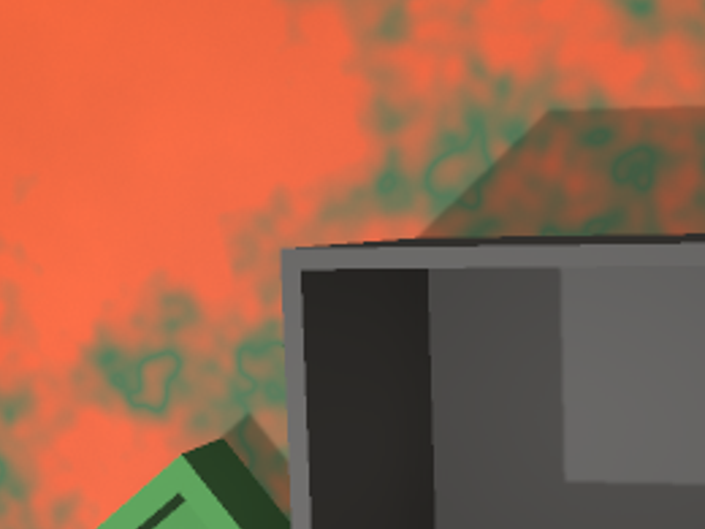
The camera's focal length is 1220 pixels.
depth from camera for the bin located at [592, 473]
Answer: Around 28.7 centimetres.
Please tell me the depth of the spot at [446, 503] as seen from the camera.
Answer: Around 30.0 centimetres.
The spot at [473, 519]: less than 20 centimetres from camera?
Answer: No.
